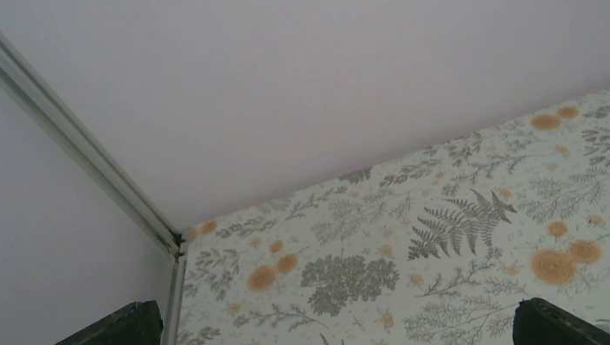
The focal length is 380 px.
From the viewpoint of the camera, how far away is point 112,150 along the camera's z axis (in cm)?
55.7

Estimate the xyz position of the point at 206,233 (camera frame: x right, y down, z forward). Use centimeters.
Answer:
(-16.2, 10.0, 62.6)

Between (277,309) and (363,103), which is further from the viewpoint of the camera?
(363,103)

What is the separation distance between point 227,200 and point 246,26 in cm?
29.2

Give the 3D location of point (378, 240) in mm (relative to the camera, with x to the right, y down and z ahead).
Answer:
(101, 93, 504)

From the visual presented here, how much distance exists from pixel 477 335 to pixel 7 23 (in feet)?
2.023

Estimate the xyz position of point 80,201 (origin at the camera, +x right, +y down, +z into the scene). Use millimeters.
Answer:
(-291, 39, 502)

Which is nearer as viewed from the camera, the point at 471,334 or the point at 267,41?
the point at 471,334

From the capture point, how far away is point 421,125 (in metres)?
0.594

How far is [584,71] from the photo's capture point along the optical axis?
1.845ft

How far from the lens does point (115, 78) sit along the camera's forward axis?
0.491 m

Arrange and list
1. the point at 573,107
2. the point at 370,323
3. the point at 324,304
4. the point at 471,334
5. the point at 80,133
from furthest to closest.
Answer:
the point at 573,107
the point at 80,133
the point at 324,304
the point at 370,323
the point at 471,334

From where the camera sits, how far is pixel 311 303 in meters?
0.468

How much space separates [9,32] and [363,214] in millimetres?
484

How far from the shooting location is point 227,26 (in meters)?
0.465

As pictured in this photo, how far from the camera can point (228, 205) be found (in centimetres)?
65.2

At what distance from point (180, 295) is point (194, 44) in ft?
1.168

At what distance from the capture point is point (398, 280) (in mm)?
452

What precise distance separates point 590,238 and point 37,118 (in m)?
0.676

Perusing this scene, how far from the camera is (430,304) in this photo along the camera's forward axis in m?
0.417

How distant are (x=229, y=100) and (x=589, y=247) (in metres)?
0.484

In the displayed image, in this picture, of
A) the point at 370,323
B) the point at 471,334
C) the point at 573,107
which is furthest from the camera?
the point at 573,107

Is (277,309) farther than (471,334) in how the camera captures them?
Yes
